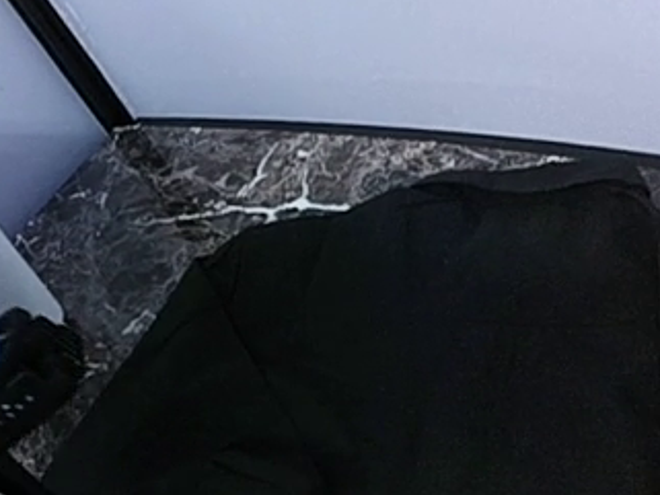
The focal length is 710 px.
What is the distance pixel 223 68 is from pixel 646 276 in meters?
0.474

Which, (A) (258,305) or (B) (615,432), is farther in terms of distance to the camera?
(A) (258,305)

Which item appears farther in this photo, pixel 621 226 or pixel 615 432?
pixel 621 226

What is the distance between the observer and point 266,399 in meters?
0.424

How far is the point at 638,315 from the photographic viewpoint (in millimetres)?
361

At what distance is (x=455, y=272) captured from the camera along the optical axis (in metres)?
0.440

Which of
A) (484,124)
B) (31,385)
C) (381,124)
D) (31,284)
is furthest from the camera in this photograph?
(381,124)

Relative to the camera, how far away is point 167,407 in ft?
1.447

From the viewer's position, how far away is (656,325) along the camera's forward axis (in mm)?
352

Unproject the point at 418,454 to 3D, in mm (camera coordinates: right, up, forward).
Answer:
(49, -109, 362)

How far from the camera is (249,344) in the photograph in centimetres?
46.9

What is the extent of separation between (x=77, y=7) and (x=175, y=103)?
0.162m

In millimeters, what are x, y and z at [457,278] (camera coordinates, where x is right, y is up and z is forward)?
(80, -18, 436)

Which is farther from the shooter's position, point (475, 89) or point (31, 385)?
point (475, 89)

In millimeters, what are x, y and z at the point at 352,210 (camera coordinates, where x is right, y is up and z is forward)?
(17, 27, 516)

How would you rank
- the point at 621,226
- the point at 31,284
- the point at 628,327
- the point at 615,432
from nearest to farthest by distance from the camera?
the point at 615,432 < the point at 628,327 < the point at 621,226 < the point at 31,284

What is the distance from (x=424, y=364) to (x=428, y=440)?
0.051 meters

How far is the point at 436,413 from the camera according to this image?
0.376 metres

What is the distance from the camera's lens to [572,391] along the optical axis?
34.8 centimetres

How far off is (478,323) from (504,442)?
8.1 cm

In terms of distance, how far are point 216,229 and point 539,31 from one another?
0.306m

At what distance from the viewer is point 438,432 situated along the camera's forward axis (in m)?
0.366

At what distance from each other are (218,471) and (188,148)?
0.397 m
